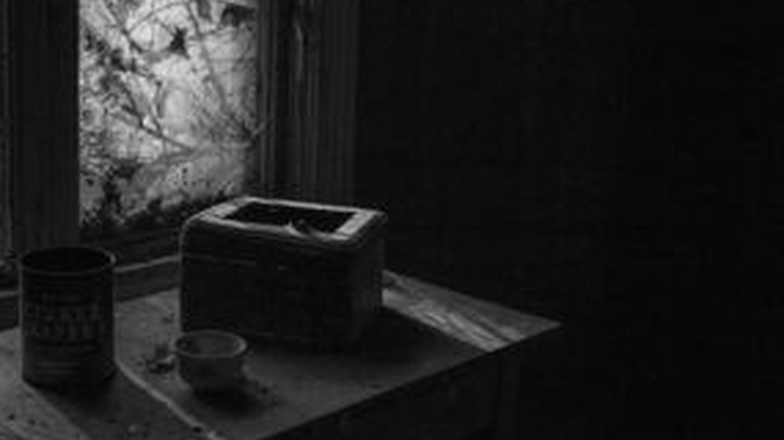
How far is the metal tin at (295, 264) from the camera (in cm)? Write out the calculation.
Opposite edges: (179, 273), (383, 273)
Actual size ≈ 31.2 cm
Apparent size = 383 − 179 = 204 px
Focal length ≈ 1180 px
Depth = focal length × actual size / apparent size = 1180 × 31.2 / 204 = 180.5 cm
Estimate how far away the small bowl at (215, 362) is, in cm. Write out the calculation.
Opposite edges: (173, 352), (247, 352)
Actual size ≈ 10.2 cm
Apparent size = 247 − 173 = 74 px
Depth = focal length × actual size / apparent size = 1180 × 10.2 / 74 = 162.6 cm
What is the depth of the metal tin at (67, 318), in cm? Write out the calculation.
Opposite edges: (67, 246), (67, 392)
Actual size ≈ 20.1 cm
Apparent size = 392 − 246 = 146 px
Depth = focal length × actual size / apparent size = 1180 × 20.1 / 146 = 162.5 cm
